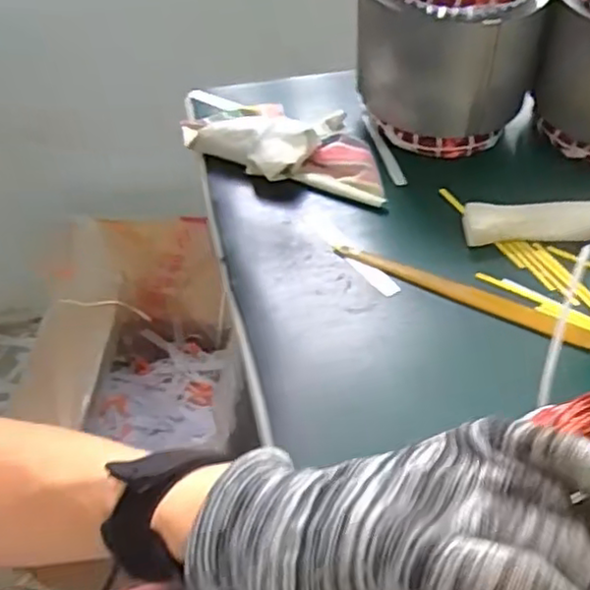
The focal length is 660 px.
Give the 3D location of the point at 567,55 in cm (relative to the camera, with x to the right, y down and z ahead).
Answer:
(23.4, -20.1, 55.0)

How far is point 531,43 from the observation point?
1.798ft

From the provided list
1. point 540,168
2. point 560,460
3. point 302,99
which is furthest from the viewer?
point 302,99

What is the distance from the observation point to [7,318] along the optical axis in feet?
4.428

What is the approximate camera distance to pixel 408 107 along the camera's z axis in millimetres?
626

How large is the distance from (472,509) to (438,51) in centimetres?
42.7

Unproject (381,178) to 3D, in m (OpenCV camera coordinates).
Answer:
(0.078, -0.098, 0.576)

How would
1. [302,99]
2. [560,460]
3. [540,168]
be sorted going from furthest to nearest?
1. [302,99]
2. [540,168]
3. [560,460]

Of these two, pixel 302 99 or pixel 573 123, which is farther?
pixel 302 99

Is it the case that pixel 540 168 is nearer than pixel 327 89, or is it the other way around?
pixel 540 168

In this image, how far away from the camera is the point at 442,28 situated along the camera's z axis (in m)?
0.506

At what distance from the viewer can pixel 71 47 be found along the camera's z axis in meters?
1.623

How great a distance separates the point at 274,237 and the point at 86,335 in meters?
0.531

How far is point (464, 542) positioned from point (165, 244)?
981mm

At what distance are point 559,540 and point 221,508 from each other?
120mm

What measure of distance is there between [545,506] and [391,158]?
0.451 meters

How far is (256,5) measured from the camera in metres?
1.422

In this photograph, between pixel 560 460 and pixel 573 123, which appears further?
pixel 573 123

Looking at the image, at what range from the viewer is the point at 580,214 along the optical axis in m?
0.514

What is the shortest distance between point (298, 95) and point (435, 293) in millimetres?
273

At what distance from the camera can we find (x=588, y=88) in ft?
1.866

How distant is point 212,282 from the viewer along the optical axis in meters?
1.048

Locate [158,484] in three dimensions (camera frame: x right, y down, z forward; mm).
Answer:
(-50, 73, 259)
